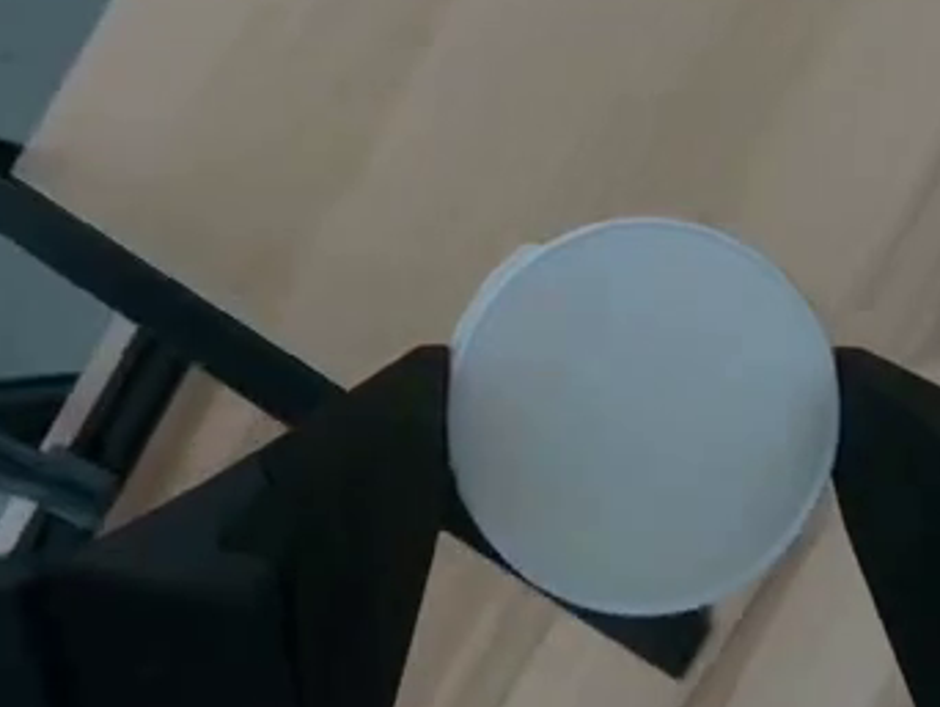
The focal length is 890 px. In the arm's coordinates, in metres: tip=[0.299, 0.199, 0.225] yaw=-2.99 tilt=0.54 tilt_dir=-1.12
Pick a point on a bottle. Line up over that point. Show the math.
Bottle: at (644, 416)
Spot straight below the gripper: (654, 397)
Error right in the picture ≈ 0.000 m
Error up in the picture ≈ -0.002 m
Picture right, in the arm's axes = (cos(yaw), sin(yaw)) = (cos(-2.99), sin(-2.99)) = (-0.989, -0.151)
Picture up, in the arm's axes = (-sin(yaw), cos(yaw)) = (0.151, -0.989)
Move = error right · picture right + error up · picture up = 0.000 · (-0.989, -0.151) + (-0.002) · (0.151, -0.989) = (0.000, 0.002) m
Goal = tip + move = (0.299, 0.199) + (0.000, 0.002) = (0.299, 0.201) m
Distance to move = √(0.000² + 0.002²) = 0.002 m
Already lined up (within 0.02 m)? 0.002 < 0.02, so yes
